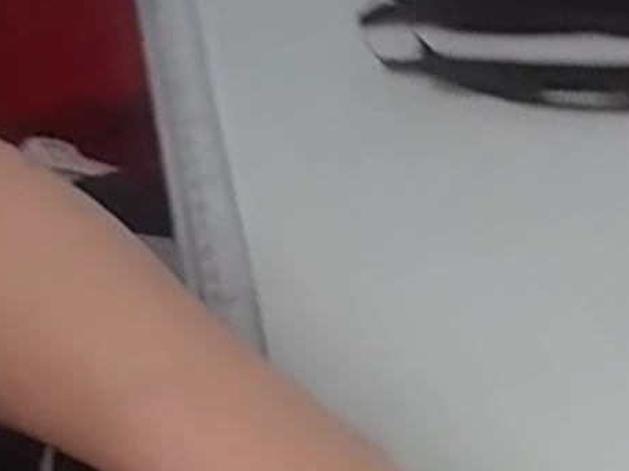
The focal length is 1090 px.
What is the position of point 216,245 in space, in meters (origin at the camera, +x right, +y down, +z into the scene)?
(-0.035, 0.003, 0.394)

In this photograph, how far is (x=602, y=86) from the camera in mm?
393

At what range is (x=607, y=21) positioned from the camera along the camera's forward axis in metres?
0.402

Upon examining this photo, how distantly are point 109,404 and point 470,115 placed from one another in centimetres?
19.6

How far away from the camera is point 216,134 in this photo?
413 mm

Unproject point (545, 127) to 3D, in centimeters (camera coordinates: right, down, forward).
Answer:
(8.6, -4.0, 39.7)

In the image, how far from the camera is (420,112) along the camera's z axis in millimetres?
406

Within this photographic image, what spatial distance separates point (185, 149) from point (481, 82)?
114mm

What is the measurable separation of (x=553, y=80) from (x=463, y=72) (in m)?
0.034

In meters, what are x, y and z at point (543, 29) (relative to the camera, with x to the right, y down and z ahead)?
(0.087, -0.078, 0.407)

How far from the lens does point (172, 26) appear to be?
436 mm

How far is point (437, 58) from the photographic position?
0.405 metres

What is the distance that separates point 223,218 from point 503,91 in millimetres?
113

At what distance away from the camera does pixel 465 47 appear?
0.405m

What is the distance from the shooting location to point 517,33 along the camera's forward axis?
407 mm

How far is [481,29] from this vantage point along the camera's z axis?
0.411 meters
